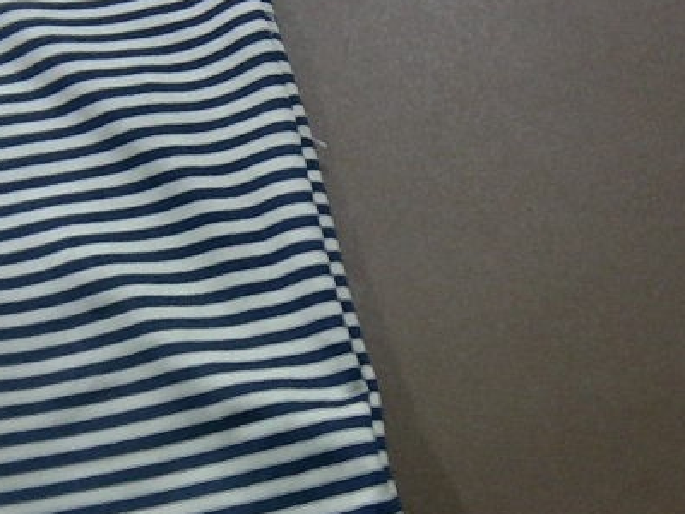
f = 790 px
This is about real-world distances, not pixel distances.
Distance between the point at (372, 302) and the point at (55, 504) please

0.084 m

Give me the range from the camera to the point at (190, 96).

0.208 m

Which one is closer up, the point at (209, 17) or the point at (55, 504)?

the point at (55, 504)

